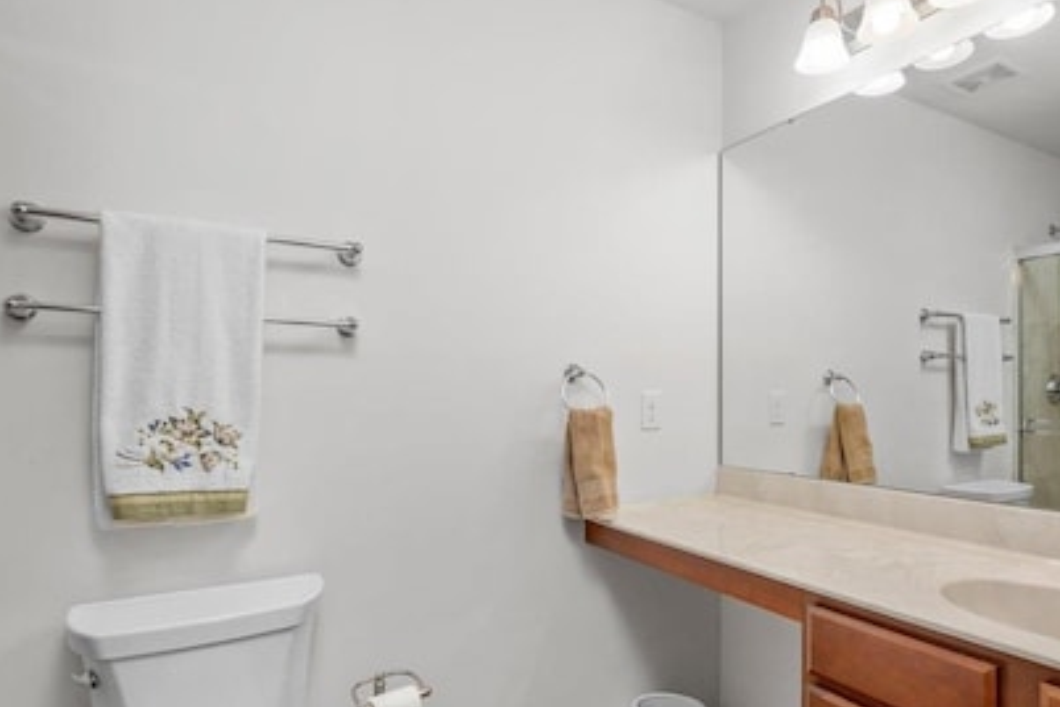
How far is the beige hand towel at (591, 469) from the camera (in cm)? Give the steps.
Opposite edges: (583, 407), (591, 519)
True span ≈ 31.5 cm
Apparent span = √((591 − 583)² + (519 − 407)²) = 112 px
Focal length ≈ 670 px
Distance from the camera = focal length × true span / apparent span = 670 × 31.5 / 112 = 188.4 cm
